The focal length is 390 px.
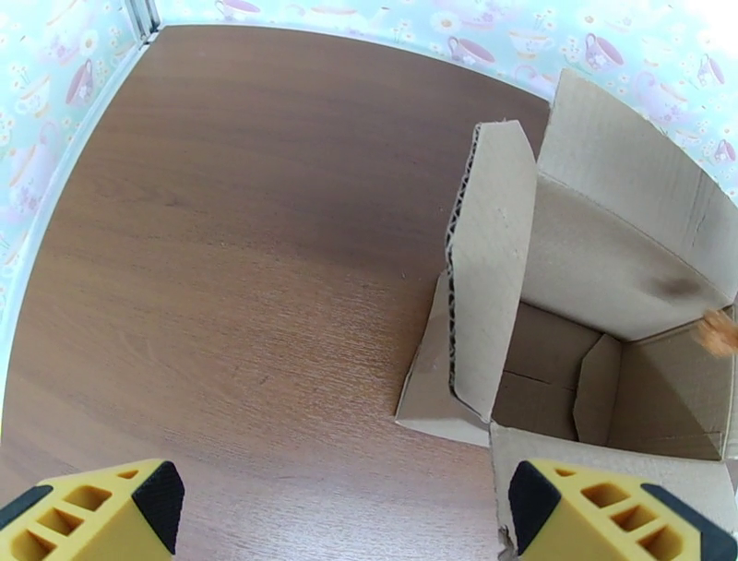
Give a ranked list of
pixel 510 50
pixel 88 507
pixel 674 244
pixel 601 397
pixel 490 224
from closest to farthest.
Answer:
1. pixel 88 507
2. pixel 490 224
3. pixel 674 244
4. pixel 601 397
5. pixel 510 50

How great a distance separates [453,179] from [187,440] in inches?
13.18

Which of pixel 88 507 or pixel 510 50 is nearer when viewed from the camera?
pixel 88 507

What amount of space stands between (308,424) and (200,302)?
0.430ft

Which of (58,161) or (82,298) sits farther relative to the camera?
(58,161)

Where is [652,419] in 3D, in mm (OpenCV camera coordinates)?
(274, 116, 249)

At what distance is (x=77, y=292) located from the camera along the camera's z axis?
0.292 m

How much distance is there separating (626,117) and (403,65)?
11.86 inches

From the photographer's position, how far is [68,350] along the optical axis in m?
0.277

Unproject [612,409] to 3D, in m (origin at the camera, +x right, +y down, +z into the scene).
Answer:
(0.270, 0.121, 0.313)

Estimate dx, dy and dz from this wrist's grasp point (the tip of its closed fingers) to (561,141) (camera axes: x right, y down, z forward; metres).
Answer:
(0.110, -0.127, 0.081)

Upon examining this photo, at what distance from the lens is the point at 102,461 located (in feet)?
0.842

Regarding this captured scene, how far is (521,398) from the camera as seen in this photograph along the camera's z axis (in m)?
0.310

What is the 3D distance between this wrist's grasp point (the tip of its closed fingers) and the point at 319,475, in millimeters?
212

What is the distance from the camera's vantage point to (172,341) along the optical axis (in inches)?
11.51

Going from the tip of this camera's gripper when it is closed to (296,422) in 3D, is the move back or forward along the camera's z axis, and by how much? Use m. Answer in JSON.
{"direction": "forward", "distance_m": 0.198}

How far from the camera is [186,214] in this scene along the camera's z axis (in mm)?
322

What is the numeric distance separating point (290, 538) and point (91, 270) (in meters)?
0.290

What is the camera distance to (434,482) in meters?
0.285

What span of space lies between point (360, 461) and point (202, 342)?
156 millimetres

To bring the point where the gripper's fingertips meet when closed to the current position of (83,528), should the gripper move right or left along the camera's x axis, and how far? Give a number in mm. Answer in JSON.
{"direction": "left", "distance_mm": 55}

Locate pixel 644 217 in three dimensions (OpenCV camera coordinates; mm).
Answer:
(182, -45, 181)

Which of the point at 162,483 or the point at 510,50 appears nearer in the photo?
the point at 162,483

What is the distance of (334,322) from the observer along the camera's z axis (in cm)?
31.2

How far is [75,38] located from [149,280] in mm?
339

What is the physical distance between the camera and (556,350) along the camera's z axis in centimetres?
32.4

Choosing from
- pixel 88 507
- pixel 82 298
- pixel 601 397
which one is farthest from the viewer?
pixel 601 397
